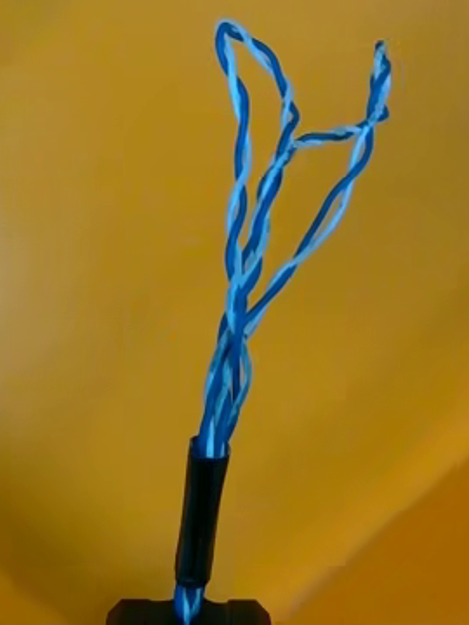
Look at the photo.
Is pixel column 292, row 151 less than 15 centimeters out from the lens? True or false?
False
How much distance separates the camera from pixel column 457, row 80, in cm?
19.9 centimeters
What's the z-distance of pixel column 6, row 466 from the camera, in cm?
22.5 centimeters
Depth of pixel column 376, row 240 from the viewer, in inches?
8.3 inches
